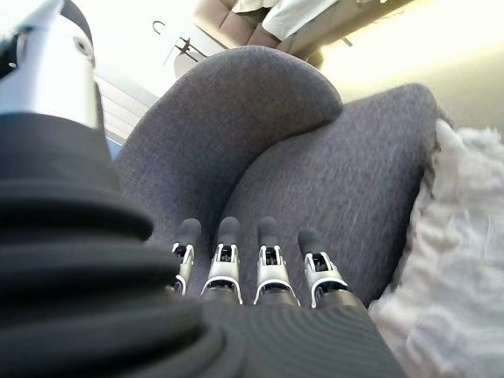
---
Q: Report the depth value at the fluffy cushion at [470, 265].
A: ~34.6 centimetres.
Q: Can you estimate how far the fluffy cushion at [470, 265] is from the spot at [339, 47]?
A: ~147.5 centimetres.
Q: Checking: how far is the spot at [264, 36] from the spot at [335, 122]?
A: ~158.8 centimetres.
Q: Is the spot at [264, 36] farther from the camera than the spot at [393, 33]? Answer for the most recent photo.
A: Yes.
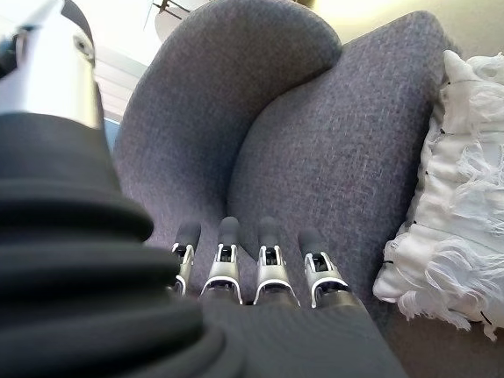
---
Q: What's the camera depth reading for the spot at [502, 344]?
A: ~52.3 centimetres.
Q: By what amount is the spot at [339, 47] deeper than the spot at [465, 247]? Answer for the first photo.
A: ~114.2 centimetres.
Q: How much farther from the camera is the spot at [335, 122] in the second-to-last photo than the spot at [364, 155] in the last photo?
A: 16.6 centimetres.
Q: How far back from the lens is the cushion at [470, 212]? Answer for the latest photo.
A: ~35.7 centimetres.
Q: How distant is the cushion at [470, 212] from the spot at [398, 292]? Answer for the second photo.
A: ~14.7 centimetres.
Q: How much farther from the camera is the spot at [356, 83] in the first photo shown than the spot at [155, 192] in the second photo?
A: 53.9 centimetres.
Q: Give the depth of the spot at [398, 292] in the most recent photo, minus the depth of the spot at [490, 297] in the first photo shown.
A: 6.9 centimetres.
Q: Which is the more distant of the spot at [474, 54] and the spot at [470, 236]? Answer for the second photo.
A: The spot at [474, 54].
